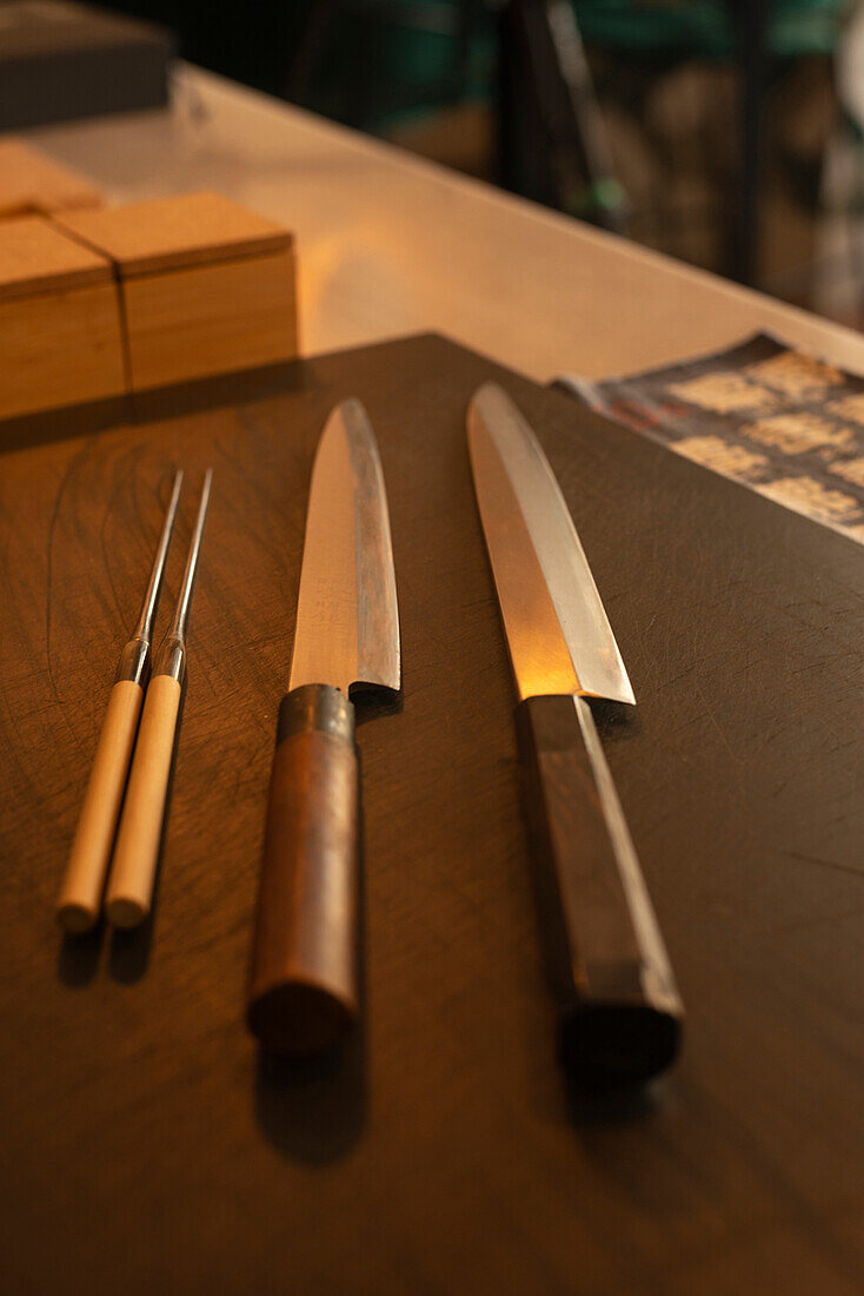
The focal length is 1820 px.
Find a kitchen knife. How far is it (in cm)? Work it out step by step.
Pixel: (571, 761)
Edges: (499, 388), (629, 1077)
Span in the image = √((629 − 499)² + (1077 − 388)²) = 701 px
Real span ≈ 20.3 cm
Depth = focal length × real span ÷ span in the image = 1820 × 20.3 ÷ 701 = 52.7 cm
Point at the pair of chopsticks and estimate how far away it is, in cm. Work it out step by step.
Pixel: (146, 755)
Edges: (85, 931), (208, 468)
Span in the image = √((208 − 85)² + (931 − 468)²) = 479 px
Real span ≈ 14.1 cm
Depth = focal length × real span ÷ span in the image = 1820 × 14.1 ÷ 479 = 53.6 cm
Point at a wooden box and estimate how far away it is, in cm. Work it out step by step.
Pixel: (195, 284)
Edges: (77, 211), (294, 351)
Span in the image = √((294 − 77)² + (351 − 211)²) = 258 px
Real span ≈ 12.7 cm
Depth = focal length × real span ÷ span in the image = 1820 × 12.7 ÷ 258 = 89.6 cm
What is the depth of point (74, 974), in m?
0.51
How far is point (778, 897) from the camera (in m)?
0.53
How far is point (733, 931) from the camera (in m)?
0.52
